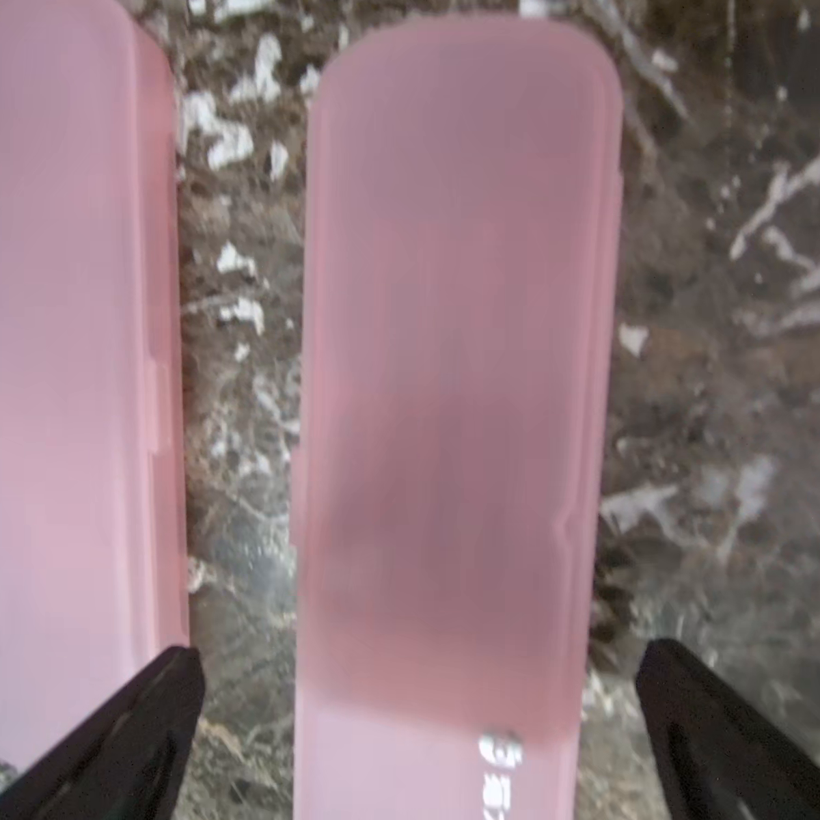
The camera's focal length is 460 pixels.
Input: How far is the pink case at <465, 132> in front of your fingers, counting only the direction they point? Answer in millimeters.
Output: Looks like 63mm.
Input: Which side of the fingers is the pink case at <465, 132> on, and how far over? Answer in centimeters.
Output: I'd say 1.2cm to the right.
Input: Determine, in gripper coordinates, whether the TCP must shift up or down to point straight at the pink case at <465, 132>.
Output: You'd move up.
